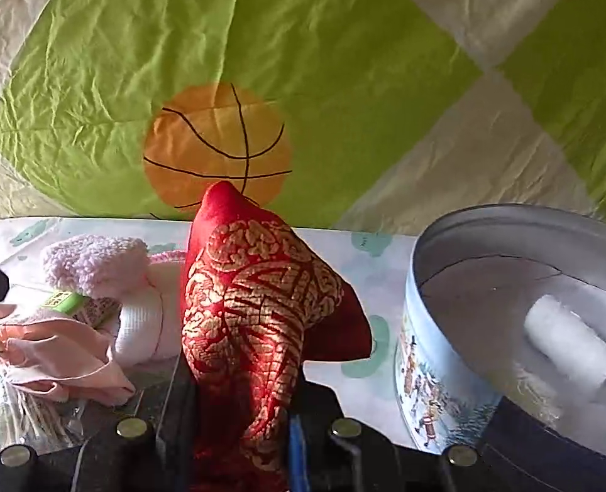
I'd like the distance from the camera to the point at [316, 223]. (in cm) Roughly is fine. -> Approximately 40cm.
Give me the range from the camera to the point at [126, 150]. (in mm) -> Approximately 347mm.
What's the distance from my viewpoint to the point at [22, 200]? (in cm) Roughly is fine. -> Approximately 41cm.
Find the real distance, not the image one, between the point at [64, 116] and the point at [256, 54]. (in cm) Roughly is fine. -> Approximately 22cm.
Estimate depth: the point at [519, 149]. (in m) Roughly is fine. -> Approximately 0.33m.
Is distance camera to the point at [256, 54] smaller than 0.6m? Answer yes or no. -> Yes.
